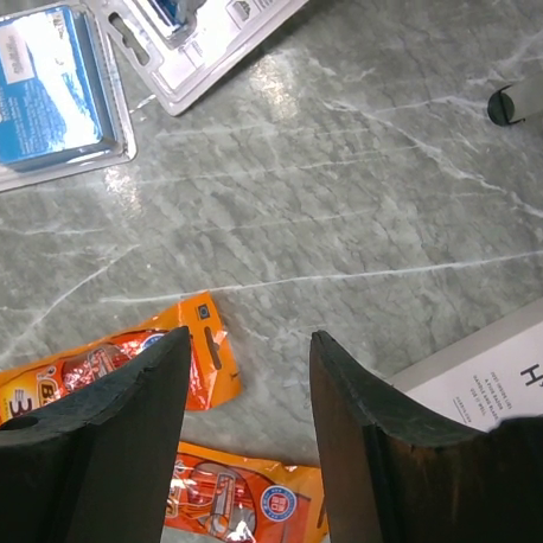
(1) how far to the orange snack packet at (256, 504) from the fingertips
Give it in cm. Reply in plain English.
Solution: 22.3 centimeters in a straight line.
